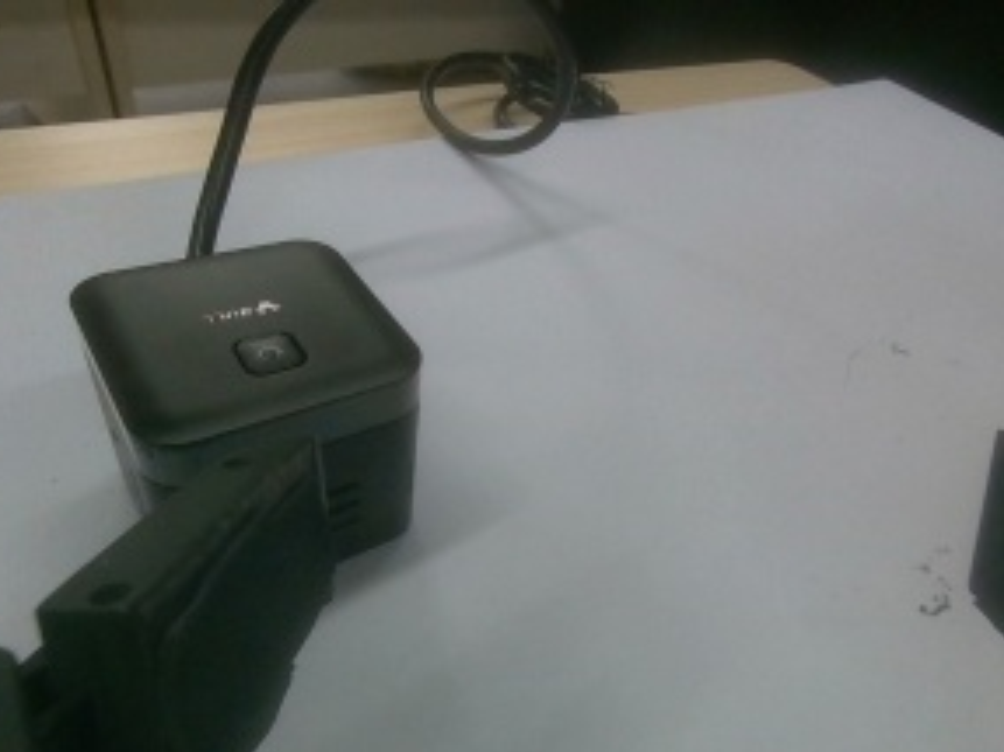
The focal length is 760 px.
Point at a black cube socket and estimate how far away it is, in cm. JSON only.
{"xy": [250, 348], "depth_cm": 15.7}
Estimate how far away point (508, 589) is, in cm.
19.5
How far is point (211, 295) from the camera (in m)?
0.168
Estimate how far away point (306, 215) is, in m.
0.302
